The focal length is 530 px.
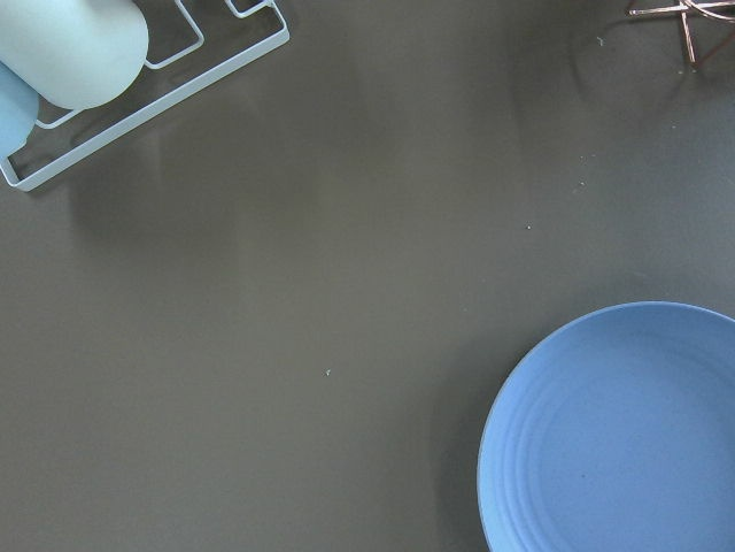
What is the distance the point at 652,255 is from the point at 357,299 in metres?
0.21

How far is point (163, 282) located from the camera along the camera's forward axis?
37.7 centimetres

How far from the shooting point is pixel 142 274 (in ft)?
1.24

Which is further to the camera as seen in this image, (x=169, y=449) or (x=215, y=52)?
(x=215, y=52)

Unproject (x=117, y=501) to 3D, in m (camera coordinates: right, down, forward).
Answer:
(-0.171, 0.152, 0.363)

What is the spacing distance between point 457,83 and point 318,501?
30.7cm

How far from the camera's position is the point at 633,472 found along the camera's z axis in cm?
35.2

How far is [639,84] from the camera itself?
14.95 inches

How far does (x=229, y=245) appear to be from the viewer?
14.88 inches

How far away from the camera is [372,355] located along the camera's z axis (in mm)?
368

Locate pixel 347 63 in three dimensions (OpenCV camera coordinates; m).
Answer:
(-0.015, -0.156, 0.388)

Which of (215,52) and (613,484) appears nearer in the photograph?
(613,484)

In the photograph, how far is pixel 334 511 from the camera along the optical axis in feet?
1.18

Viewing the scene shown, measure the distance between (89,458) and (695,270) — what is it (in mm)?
436

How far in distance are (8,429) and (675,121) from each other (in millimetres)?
515

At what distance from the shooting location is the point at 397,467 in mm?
360

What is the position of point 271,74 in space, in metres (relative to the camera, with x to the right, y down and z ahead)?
(-0.070, -0.149, 0.389)

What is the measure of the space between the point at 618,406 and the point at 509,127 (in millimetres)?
205

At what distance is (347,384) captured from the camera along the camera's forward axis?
1.202 feet

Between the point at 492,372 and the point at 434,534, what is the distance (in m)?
0.11
